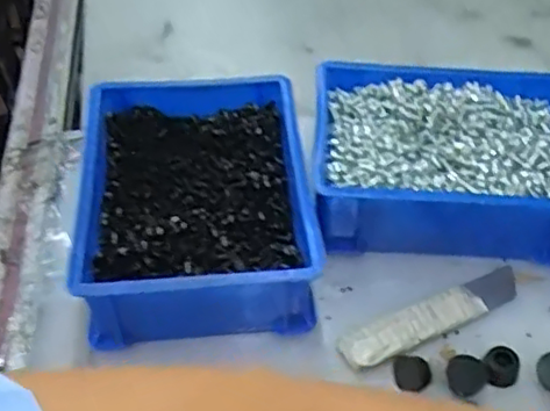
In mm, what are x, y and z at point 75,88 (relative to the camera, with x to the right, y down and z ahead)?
(-178, -104, 645)

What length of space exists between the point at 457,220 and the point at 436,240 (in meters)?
0.029

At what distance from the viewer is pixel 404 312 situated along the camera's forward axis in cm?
45.8

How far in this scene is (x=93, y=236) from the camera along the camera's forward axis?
445 mm

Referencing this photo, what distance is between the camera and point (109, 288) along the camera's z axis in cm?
39.9

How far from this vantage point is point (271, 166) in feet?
1.656

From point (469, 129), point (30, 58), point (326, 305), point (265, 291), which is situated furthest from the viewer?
point (30, 58)

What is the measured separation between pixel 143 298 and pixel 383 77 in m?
0.263

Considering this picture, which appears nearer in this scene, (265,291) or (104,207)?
(265,291)

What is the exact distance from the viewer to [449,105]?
0.533 meters

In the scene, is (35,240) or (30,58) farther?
(30,58)

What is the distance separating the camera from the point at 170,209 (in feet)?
1.583

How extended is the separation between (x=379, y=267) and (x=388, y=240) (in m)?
0.020

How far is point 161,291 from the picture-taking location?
1.333ft

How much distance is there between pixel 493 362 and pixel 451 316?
0.041 metres

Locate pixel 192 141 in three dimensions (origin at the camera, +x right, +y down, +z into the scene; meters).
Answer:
(-0.061, -0.048, 0.532)

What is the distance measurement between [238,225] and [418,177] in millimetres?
125

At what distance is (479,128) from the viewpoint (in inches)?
20.43

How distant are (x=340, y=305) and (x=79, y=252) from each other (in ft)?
0.558

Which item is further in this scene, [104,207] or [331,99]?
[331,99]

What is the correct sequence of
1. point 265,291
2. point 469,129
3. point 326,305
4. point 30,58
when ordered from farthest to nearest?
point 30,58 → point 469,129 → point 326,305 → point 265,291

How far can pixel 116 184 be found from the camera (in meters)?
0.491

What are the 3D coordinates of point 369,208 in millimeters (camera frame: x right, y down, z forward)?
(61, 2, 464)
